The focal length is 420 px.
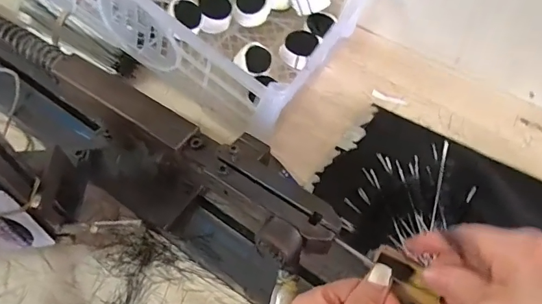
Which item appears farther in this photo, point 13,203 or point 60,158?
point 60,158

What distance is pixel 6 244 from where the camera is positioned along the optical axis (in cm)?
38.4

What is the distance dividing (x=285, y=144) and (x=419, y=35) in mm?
258

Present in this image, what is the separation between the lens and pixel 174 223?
1.416 ft

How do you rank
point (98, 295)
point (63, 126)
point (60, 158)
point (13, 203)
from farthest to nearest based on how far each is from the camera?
point (63, 126) > point (98, 295) > point (60, 158) > point (13, 203)

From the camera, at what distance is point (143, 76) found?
60.6cm

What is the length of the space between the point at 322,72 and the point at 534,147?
0.291 metres

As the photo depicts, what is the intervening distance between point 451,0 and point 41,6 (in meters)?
0.537

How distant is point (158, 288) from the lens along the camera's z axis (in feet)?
1.447

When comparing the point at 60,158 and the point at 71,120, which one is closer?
the point at 60,158

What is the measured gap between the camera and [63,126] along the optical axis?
512 millimetres

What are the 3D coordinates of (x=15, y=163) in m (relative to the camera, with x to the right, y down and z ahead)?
(-0.204, 0.009, 0.338)

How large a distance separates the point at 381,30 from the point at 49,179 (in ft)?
1.588

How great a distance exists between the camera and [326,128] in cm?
54.9

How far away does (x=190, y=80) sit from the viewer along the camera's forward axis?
0.524 meters

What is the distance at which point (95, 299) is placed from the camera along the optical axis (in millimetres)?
436

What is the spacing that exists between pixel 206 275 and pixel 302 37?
34.0 cm

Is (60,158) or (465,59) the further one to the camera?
(465,59)

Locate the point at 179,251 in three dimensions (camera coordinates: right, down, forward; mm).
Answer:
(-101, 111, 461)

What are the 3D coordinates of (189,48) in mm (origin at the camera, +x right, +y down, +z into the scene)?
(-91, -115, 478)

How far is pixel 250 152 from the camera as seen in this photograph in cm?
34.5

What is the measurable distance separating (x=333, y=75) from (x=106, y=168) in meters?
0.331

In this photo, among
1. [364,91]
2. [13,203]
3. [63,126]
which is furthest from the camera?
[364,91]
